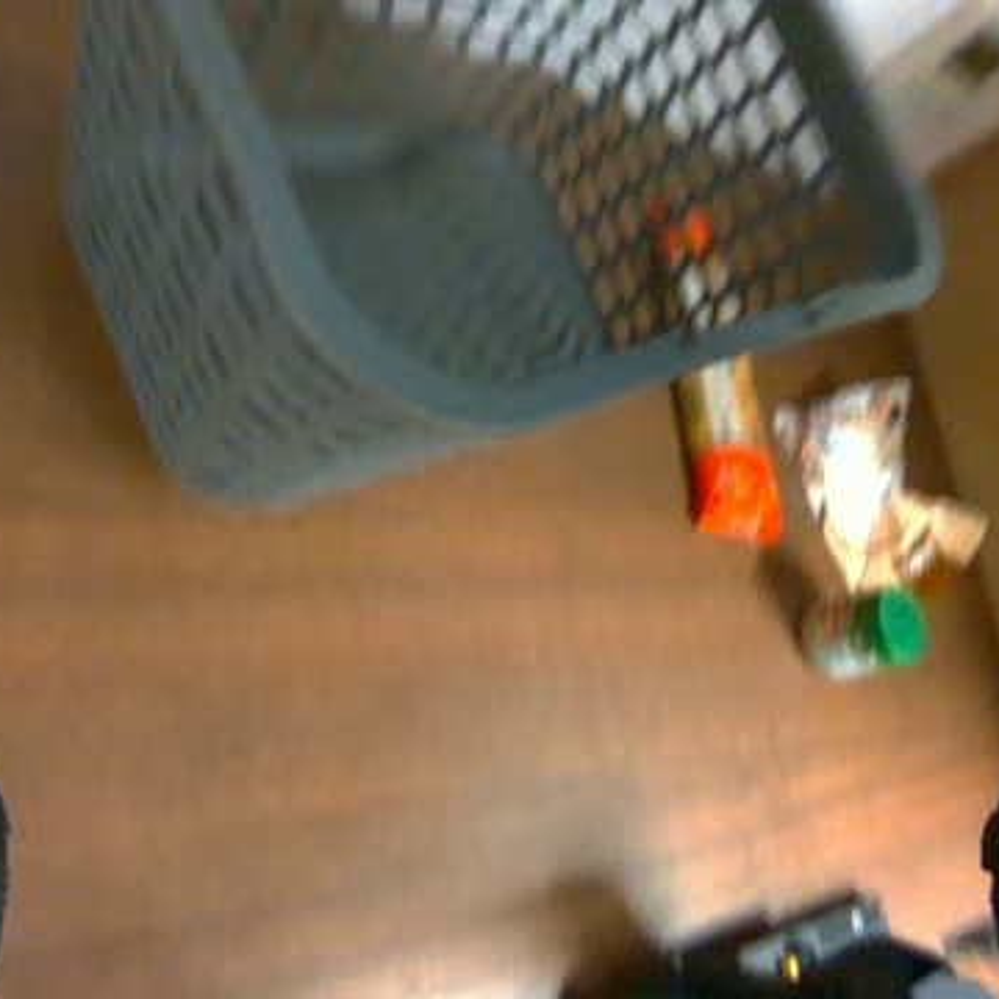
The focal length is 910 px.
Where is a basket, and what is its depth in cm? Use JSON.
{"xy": [373, 170], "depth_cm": 61.9}
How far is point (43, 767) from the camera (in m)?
0.427
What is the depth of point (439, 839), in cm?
53.5
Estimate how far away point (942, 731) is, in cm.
88.0
